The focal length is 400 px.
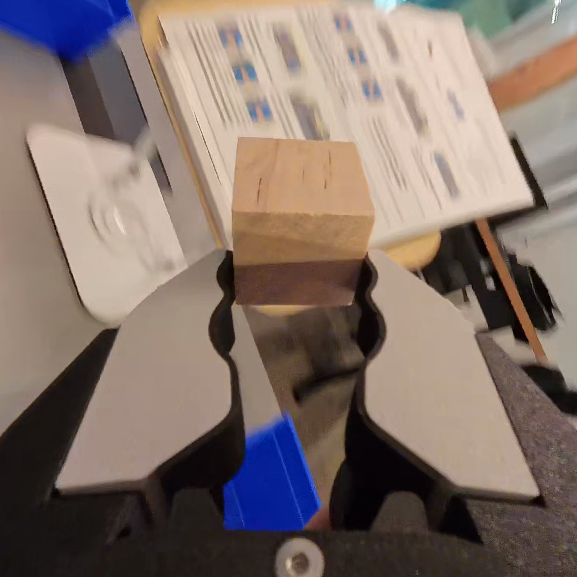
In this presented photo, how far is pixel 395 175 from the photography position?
426 mm

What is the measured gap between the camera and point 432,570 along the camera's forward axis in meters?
0.049

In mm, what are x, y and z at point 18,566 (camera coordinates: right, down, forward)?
(-35, 36, 53)

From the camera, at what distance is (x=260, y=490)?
45.8cm

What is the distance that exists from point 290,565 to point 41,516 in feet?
0.118

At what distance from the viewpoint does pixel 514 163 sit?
1.780 feet

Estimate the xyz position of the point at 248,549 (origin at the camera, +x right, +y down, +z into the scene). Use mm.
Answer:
(-5, 33, 51)

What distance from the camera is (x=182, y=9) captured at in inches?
15.99

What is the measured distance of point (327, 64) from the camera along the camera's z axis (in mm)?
434

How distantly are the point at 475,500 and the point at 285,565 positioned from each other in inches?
1.18

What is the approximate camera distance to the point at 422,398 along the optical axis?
7.5cm

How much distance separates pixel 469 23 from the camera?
4.656 meters

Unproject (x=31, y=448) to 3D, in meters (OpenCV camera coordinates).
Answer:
(-0.042, 0.026, 0.067)

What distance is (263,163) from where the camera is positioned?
0.390 ft
